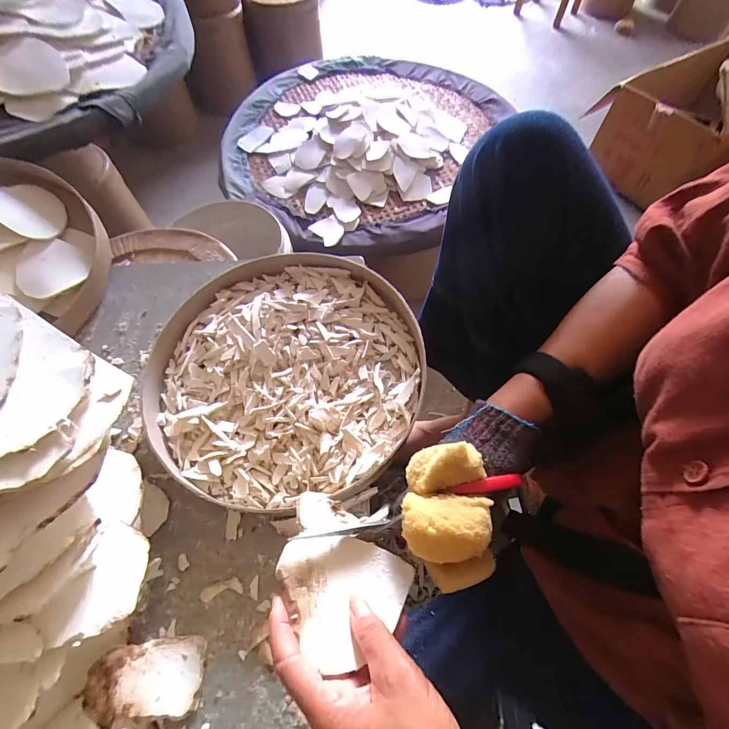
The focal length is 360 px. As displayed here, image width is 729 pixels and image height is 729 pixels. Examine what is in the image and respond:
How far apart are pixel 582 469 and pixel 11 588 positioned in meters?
0.428

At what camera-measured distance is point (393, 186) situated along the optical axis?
0.859 metres

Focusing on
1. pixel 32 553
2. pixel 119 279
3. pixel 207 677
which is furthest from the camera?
pixel 119 279

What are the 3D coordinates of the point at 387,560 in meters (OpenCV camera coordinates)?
(0.018, 0.154, 0.281)

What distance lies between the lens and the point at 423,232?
82.3cm

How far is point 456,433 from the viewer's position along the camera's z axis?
304 millimetres

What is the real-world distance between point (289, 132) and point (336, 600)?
1.100m

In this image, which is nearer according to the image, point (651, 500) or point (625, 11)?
point (651, 500)

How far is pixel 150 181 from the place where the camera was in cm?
140.1

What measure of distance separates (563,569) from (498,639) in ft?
0.455

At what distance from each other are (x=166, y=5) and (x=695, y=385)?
135.9 cm

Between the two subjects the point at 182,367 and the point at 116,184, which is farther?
the point at 116,184

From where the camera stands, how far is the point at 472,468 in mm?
256

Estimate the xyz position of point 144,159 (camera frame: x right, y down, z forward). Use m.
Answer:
(-0.804, -0.749, 1.309)

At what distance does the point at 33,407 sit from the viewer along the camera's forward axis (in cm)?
24.3

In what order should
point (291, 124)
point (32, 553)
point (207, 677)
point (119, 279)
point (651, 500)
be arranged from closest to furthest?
point (651, 500) → point (32, 553) → point (207, 677) → point (119, 279) → point (291, 124)

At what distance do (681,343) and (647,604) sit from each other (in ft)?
0.636

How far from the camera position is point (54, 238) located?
472 mm

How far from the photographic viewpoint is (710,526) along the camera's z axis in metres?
0.179

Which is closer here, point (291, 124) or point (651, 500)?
point (651, 500)

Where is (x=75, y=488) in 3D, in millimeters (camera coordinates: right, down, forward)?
(-205, 88, 254)

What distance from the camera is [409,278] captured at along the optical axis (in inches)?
36.49

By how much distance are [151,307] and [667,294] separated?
55.4 cm
